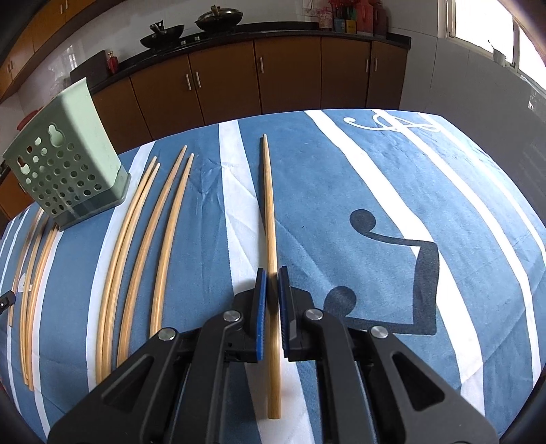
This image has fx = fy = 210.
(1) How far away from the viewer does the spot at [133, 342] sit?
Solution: ~0.10 m
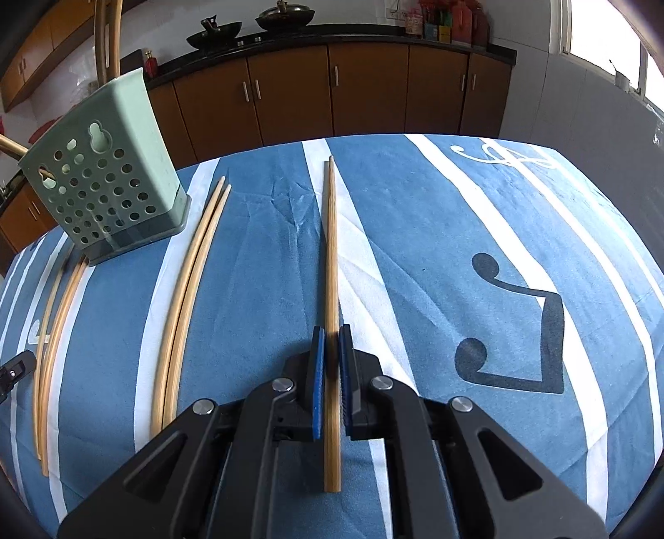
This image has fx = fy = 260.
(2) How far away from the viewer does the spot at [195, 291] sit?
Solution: ~0.15 m
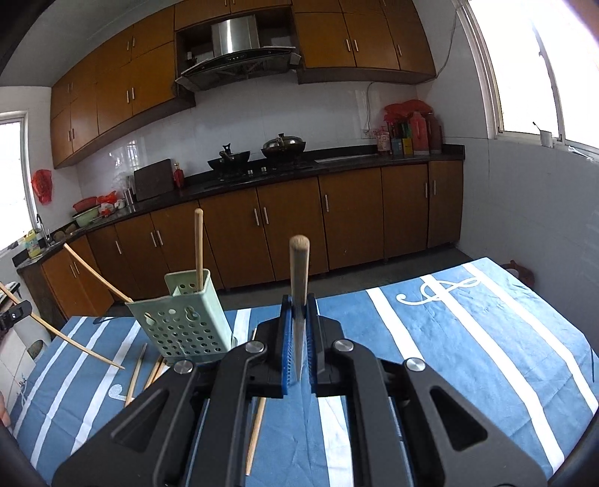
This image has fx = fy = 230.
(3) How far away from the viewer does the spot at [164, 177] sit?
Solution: ~1.69 m
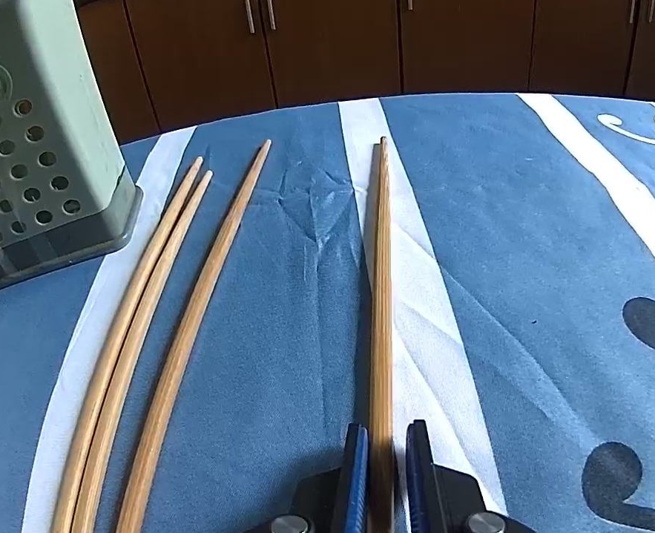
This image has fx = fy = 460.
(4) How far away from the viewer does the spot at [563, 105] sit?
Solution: ~0.28 m
